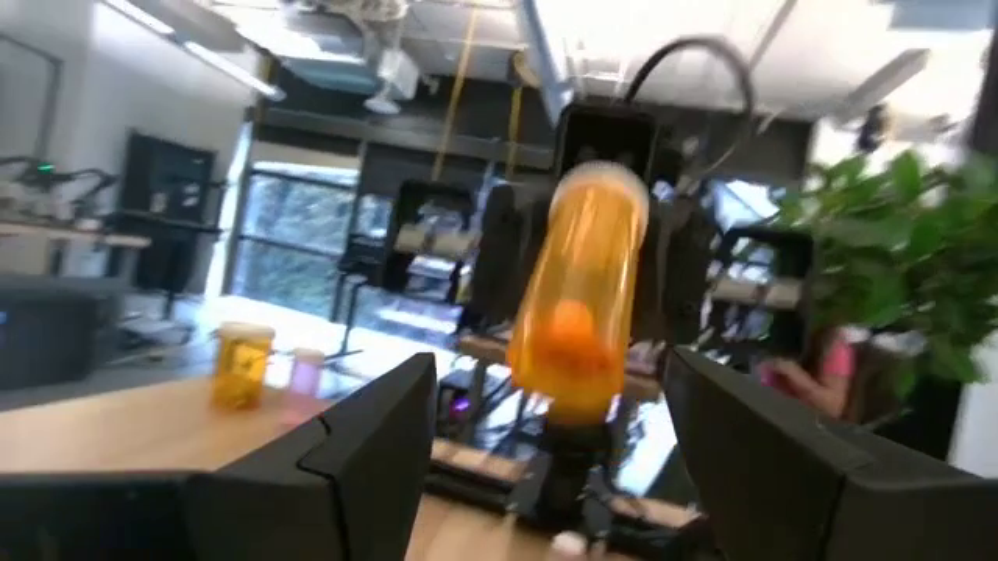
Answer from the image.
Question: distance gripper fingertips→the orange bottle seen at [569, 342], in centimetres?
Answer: 1.3 cm

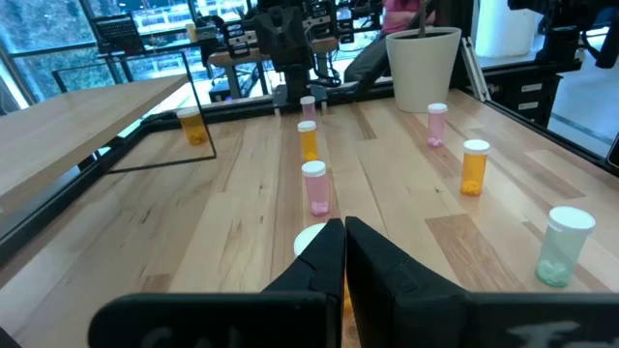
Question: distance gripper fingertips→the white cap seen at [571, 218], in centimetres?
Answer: 21.0 cm

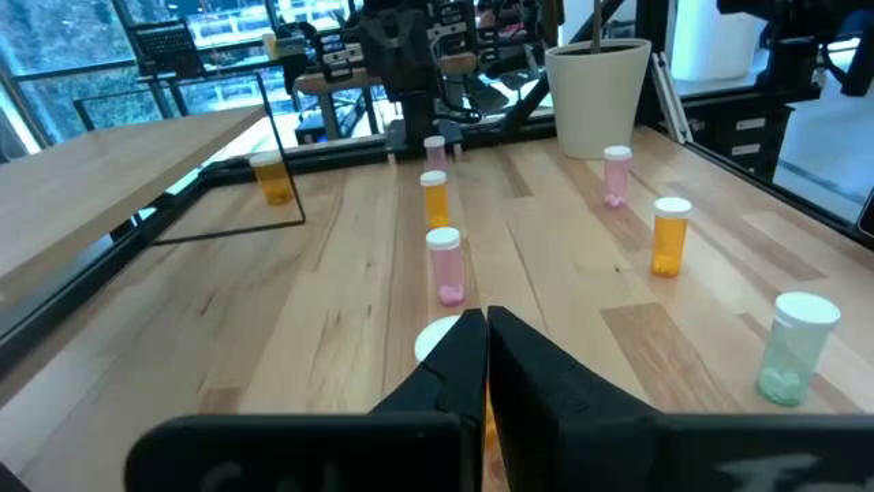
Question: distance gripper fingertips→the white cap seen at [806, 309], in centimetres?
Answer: 21.0 cm

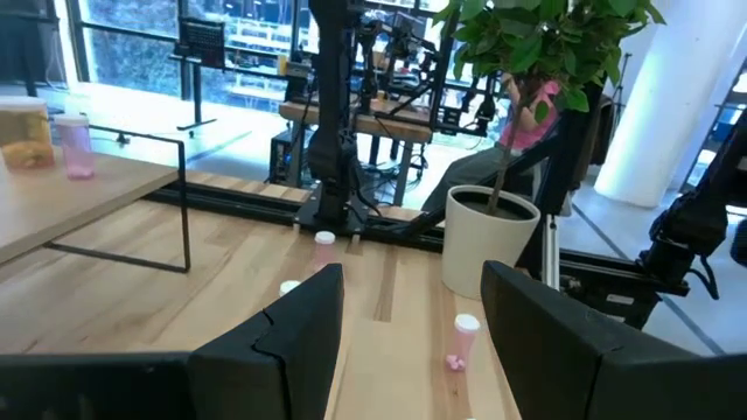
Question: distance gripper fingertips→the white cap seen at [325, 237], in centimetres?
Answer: 43.7 cm

